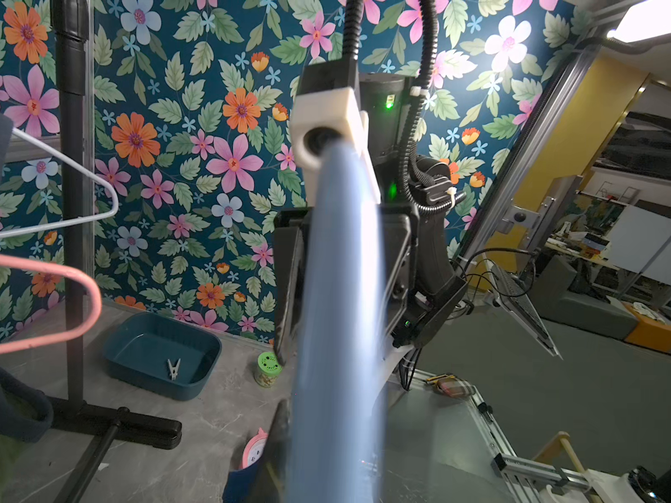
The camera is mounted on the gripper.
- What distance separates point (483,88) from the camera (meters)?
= 0.658
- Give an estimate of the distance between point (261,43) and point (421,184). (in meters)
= 0.536
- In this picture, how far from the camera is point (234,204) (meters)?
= 0.734
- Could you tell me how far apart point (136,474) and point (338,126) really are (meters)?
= 0.136
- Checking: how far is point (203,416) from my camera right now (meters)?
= 0.592
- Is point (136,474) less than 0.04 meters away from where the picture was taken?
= No.
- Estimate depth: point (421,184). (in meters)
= 0.283
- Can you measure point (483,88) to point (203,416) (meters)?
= 0.919
